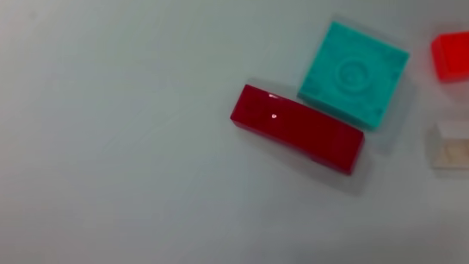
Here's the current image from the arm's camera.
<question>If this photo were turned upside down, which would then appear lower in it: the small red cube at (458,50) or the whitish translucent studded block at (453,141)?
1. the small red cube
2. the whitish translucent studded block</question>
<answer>1. the small red cube</answer>
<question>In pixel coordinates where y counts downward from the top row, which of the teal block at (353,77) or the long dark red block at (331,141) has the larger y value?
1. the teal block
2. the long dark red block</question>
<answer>2. the long dark red block</answer>
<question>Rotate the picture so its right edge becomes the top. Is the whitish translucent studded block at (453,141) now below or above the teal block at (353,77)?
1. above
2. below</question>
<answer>1. above</answer>
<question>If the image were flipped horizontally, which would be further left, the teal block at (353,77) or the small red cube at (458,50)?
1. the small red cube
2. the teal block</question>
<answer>1. the small red cube</answer>
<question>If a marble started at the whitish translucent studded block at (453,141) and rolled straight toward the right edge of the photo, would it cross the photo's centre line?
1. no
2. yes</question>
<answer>1. no</answer>
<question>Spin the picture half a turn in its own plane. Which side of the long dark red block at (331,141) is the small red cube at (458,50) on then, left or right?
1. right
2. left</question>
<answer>2. left</answer>
